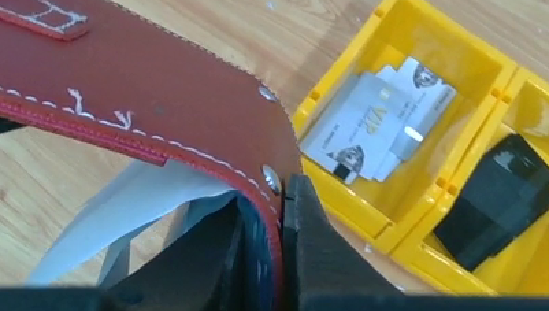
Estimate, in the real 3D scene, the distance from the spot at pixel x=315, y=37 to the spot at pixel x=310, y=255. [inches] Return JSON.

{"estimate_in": 18.0}

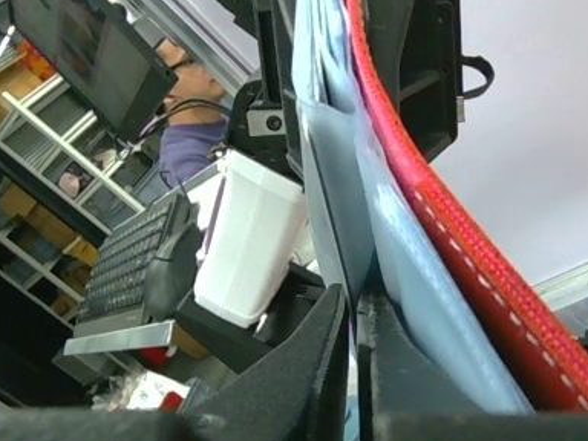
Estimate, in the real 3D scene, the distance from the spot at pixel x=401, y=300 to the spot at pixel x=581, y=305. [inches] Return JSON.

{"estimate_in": 26.3}

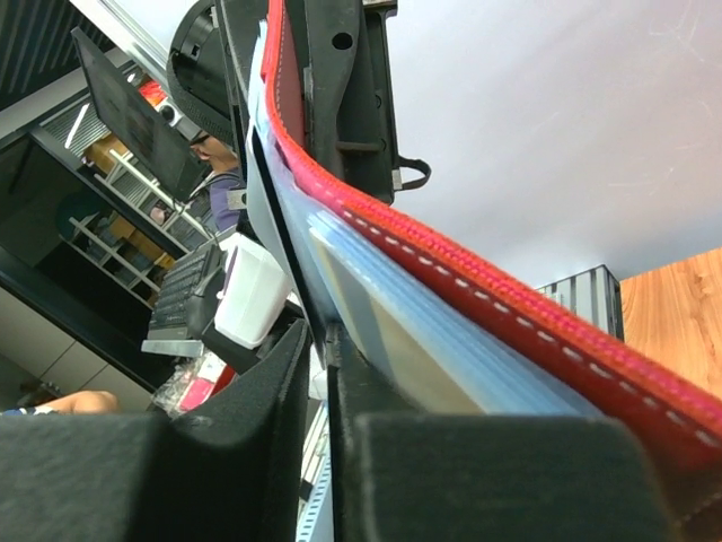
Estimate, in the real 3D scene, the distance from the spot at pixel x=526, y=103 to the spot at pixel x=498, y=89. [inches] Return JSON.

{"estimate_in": 1.4}

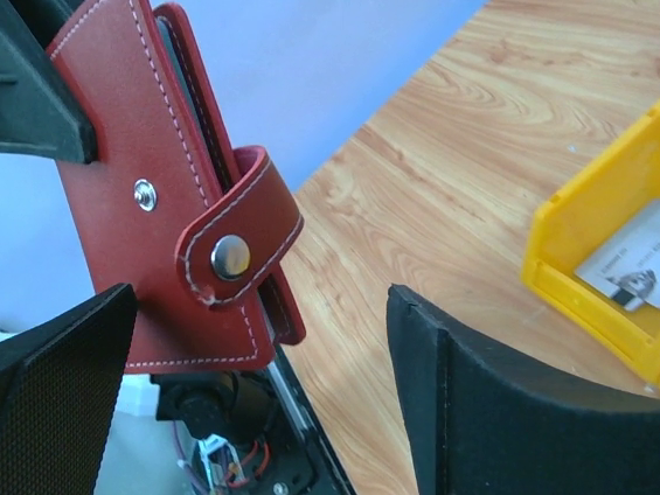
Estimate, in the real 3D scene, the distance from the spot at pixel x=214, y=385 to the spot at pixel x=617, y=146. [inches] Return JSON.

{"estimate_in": 14.3}

